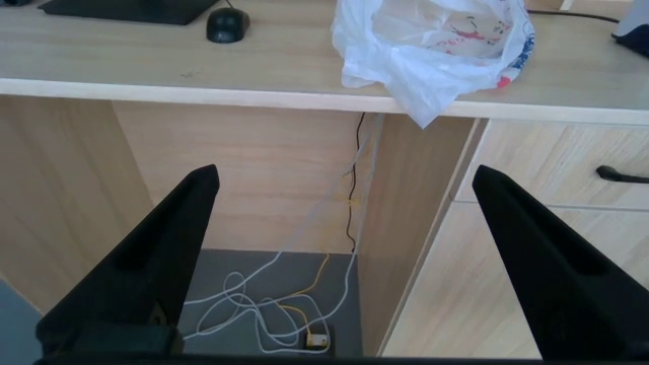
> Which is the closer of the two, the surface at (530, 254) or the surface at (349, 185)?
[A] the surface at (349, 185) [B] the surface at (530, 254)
[B] the surface at (530, 254)
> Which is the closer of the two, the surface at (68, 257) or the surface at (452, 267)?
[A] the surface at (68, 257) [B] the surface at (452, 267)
[B] the surface at (452, 267)
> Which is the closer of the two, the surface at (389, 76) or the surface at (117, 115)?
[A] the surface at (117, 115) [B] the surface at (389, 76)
[B] the surface at (389, 76)
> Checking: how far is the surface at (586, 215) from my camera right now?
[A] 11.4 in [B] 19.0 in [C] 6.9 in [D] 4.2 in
[B] 19.0 in
